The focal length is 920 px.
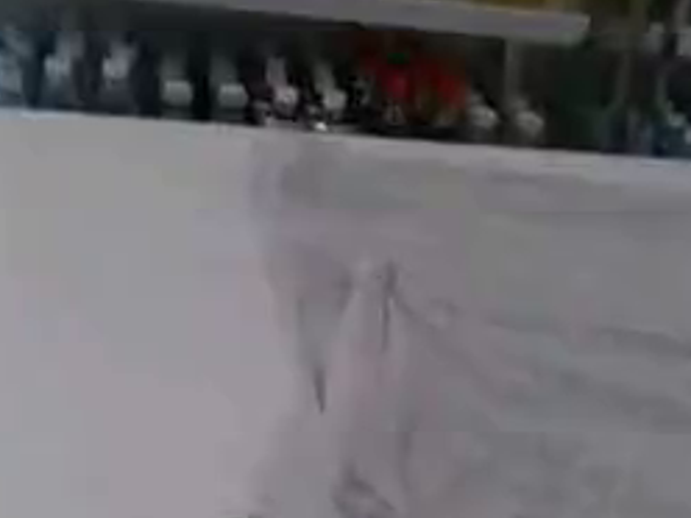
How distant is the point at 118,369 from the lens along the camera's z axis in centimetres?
29.2

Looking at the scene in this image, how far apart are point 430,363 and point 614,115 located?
3.373 ft

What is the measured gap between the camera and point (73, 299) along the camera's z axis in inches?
12.86

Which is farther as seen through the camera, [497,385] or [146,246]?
[146,246]

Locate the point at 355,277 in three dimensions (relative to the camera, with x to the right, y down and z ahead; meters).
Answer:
(0.004, 0.008, 0.365)

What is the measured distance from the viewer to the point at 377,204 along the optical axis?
43.7 centimetres

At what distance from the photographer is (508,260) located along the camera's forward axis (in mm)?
405

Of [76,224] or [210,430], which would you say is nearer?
[210,430]

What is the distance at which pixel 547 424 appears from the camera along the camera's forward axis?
0.963ft

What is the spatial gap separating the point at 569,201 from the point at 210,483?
0.288 metres

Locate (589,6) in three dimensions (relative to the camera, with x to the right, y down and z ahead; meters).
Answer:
(0.334, -0.343, 1.293)

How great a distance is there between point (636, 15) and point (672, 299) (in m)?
0.915

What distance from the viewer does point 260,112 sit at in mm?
1281

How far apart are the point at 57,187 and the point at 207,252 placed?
0.084 m

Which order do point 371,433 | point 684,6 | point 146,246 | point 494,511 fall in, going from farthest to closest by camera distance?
point 684,6, point 146,246, point 371,433, point 494,511

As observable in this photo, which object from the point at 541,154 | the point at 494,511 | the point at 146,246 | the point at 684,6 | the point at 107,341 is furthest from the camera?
the point at 684,6

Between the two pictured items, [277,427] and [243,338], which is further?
[243,338]

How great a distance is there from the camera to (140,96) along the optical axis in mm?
1243

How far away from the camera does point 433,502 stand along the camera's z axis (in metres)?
0.248

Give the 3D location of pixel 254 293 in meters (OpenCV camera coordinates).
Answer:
(-0.034, 0.014, 0.346)

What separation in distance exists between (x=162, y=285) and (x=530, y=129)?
107.4cm

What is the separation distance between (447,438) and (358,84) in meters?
1.103

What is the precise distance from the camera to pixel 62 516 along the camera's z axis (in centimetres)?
23.1
